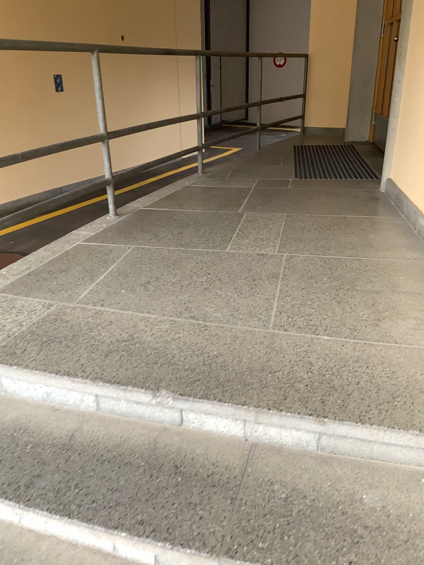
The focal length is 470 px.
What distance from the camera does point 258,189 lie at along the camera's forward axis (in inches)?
133

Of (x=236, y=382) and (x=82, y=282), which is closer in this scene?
(x=236, y=382)

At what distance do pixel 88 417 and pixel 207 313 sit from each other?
0.55 meters

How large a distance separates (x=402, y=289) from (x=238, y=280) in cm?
64

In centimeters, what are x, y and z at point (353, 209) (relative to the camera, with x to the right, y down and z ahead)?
(88, -41, 290)

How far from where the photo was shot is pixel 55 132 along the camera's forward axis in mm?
2289

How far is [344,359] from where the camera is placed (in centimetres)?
141

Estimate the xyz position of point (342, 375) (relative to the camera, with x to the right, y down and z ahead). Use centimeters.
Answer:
(38, 28, 135)

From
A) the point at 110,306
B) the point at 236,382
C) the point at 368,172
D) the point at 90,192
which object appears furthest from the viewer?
the point at 368,172

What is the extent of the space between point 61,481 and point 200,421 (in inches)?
15.6

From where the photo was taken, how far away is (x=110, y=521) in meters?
1.09

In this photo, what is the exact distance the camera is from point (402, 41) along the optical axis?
2.94 metres

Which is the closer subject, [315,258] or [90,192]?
[315,258]

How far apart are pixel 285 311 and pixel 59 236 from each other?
136 cm

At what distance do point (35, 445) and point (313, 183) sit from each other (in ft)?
9.29

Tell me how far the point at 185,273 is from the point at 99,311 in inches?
17.6

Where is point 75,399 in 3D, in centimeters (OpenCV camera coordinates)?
(-42, 38, 144)

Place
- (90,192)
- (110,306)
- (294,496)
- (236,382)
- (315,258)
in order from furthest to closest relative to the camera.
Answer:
(90,192) > (315,258) > (110,306) > (236,382) > (294,496)

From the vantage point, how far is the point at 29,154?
210 centimetres

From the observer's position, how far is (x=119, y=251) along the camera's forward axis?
2303 millimetres

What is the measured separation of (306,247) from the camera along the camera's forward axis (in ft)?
7.59

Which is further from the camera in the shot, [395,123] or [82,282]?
[395,123]

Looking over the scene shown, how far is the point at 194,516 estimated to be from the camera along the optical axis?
109 centimetres
